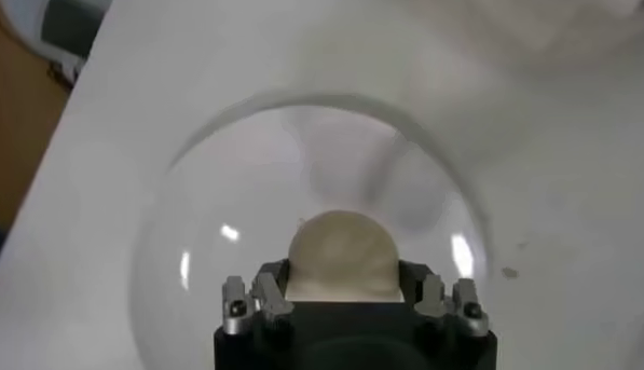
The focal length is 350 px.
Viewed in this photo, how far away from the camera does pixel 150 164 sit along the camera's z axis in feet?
1.092

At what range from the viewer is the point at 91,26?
82.0 centimetres

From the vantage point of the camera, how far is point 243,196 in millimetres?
333

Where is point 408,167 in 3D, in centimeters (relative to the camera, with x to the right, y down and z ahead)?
(7.9, -1.6, 32.3)

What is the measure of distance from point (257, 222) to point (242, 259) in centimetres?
3.8

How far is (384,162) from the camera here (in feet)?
1.070

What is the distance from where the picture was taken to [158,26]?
0.331 meters

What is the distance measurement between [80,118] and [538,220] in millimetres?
453

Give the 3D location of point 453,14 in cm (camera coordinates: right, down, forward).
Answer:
(12.6, -16.2, 33.3)

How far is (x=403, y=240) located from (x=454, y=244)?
48mm

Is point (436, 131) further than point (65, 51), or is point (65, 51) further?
point (65, 51)

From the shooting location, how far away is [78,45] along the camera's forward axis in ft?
2.693

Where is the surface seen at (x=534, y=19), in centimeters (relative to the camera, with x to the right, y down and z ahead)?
(20.5, -15.9, 33.6)

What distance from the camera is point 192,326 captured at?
1.108 ft

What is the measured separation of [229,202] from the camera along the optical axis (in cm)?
33.2

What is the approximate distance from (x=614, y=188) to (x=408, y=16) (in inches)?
10.53

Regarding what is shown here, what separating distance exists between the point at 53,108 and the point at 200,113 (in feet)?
3.044

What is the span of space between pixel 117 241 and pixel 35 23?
0.789m

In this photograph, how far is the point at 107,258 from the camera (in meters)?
0.334

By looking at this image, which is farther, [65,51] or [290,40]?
[65,51]

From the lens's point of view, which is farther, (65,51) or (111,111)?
(65,51)
